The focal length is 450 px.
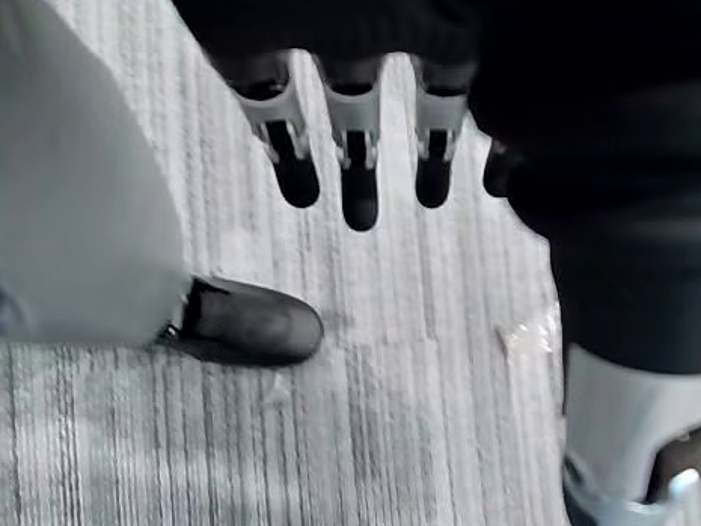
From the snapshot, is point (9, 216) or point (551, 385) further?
point (551, 385)

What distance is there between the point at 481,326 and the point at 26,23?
466 mm

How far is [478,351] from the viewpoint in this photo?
49.4cm

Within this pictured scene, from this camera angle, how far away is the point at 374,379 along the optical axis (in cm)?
45.8

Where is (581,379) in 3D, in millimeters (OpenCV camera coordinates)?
(34, 17, 62)

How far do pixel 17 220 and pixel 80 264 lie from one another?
27 mm

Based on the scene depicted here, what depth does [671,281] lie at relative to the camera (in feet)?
0.15

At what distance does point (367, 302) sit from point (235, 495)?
0.710 feet

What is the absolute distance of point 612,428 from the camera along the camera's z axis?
0.06 m

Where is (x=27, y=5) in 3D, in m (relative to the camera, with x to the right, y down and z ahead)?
(-0.063, -0.051, 0.104)

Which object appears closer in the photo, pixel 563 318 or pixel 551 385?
pixel 563 318

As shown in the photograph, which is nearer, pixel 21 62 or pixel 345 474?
pixel 21 62

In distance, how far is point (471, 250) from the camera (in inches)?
20.24

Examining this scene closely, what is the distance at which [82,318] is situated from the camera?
0.14 meters

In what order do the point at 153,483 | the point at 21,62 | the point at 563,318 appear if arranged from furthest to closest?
the point at 153,483
the point at 21,62
the point at 563,318

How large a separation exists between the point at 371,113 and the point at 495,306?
0.41 metres

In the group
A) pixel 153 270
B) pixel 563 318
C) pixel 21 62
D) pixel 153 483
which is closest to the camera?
pixel 563 318

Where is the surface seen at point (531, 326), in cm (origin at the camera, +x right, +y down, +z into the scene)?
(21.7, 7.5, 51.9)

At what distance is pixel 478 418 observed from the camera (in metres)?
0.48

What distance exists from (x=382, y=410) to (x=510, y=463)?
16.7cm

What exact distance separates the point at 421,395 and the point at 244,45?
433 millimetres

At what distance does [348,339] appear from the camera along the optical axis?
1.506 ft

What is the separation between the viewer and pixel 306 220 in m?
0.47
